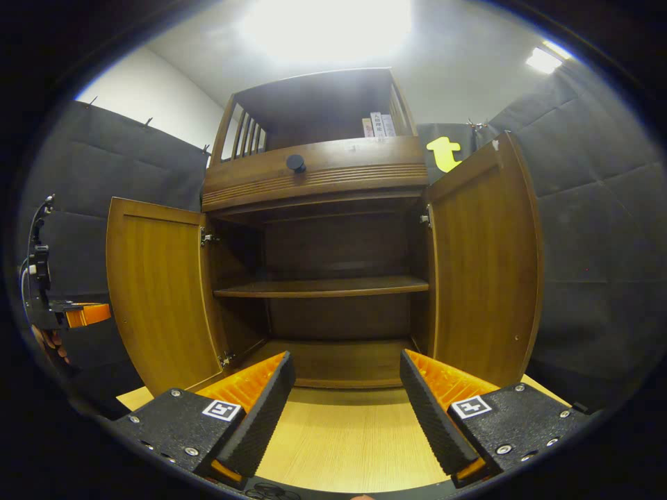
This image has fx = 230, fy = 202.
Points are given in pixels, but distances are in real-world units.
the spot at pixel (460, 274)–the spot at pixel (180, 320) distance ... 56.7 cm
depth to the spot at pixel (450, 228) ... 35.4 cm
d(the spot at pixel (491, 250), the spot at pixel (481, 269)) ... 4.0 cm
the spot at pixel (353, 416)/the spot at pixel (481, 269) closer to camera ... the spot at pixel (481, 269)
the spot at pixel (207, 183) depth from viewpoint ... 47.8 cm
